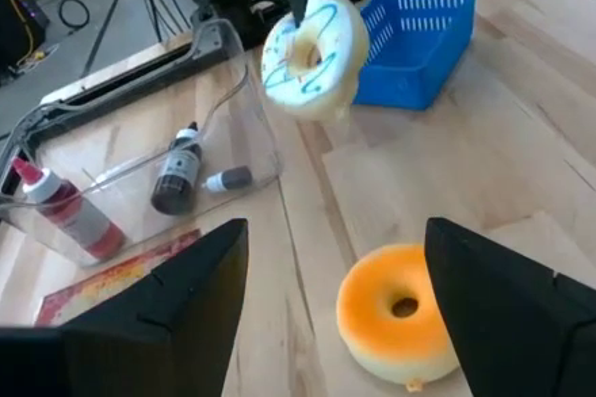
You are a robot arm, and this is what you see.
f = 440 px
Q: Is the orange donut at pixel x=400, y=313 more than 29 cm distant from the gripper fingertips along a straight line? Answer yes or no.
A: no
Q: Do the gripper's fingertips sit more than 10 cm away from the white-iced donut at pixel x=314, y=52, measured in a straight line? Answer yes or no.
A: yes
